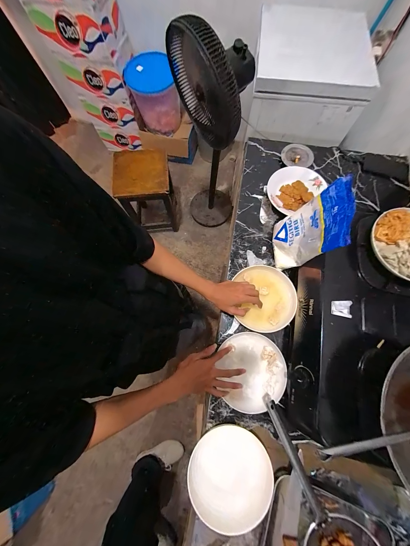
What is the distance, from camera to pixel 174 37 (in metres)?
0.53

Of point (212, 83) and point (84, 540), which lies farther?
point (84, 540)

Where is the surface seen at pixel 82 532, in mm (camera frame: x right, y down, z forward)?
(-654, 1388, 1042)

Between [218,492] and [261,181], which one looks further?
[261,181]

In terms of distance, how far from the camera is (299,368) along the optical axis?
1.533 feet

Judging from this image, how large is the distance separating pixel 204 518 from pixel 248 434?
176 millimetres

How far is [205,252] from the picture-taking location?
143.9 centimetres

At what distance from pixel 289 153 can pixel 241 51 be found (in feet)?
1.09

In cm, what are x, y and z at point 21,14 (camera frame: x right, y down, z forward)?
(-94.8, -134.2, 98.2)

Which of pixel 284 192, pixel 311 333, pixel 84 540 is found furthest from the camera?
pixel 84 540

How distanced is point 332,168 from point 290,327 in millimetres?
610

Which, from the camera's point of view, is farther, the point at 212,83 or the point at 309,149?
the point at 309,149

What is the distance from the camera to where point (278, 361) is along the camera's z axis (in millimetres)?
513

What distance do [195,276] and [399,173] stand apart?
0.81 m

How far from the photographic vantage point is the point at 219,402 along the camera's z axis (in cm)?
50.3

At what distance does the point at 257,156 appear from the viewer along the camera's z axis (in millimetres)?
703

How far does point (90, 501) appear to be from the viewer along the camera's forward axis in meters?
1.11

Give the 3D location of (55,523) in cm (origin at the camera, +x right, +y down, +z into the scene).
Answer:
(-82.1, 138.0, 107.7)

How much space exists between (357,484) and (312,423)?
206 mm

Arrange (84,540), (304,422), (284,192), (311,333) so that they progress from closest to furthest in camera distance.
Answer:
1. (304,422)
2. (311,333)
3. (284,192)
4. (84,540)

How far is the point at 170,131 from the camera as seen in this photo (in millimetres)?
1383

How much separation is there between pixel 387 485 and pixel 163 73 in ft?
6.47

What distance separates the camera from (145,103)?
1.29 meters
